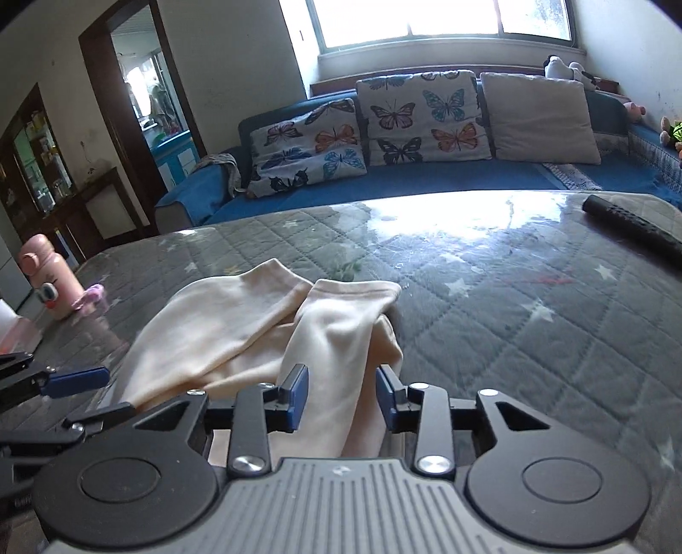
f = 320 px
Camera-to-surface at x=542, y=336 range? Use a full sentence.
Along the camera's viewing axis, the surface at x=542, y=336 is 0.201 m out.

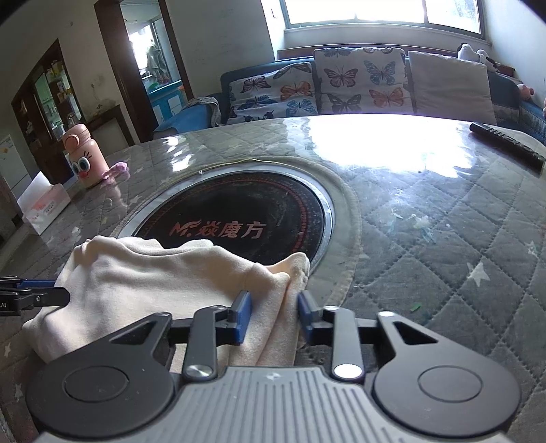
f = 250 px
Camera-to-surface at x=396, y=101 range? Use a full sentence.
Along the camera's viewing axis, the surface at x=396, y=101 is 1.309 m out.

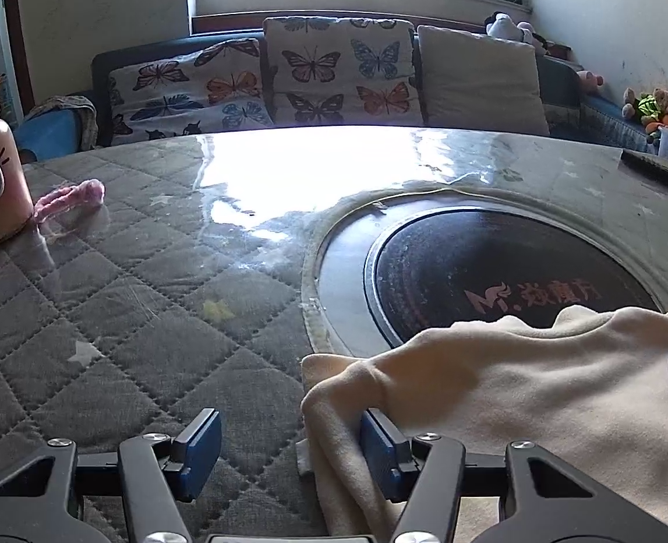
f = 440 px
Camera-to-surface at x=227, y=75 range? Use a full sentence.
Along the camera's viewing axis, the surface at x=227, y=75 is 1.537 m out.

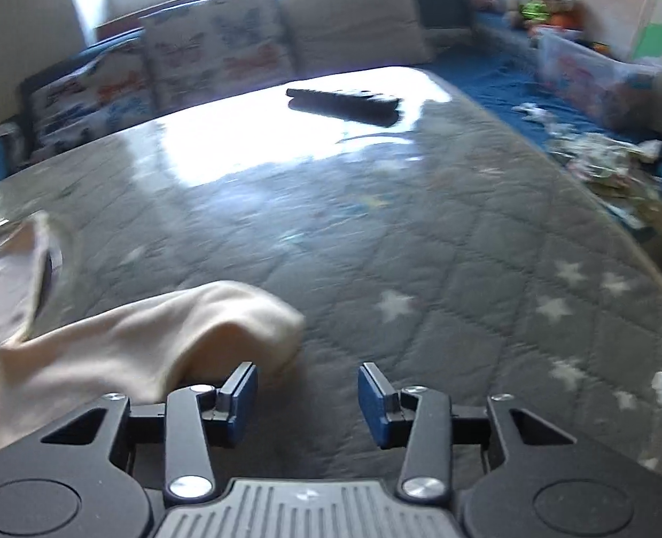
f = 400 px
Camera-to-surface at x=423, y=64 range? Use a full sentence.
Along the camera's viewing axis, the surface at x=423, y=64 is 1.564 m out.

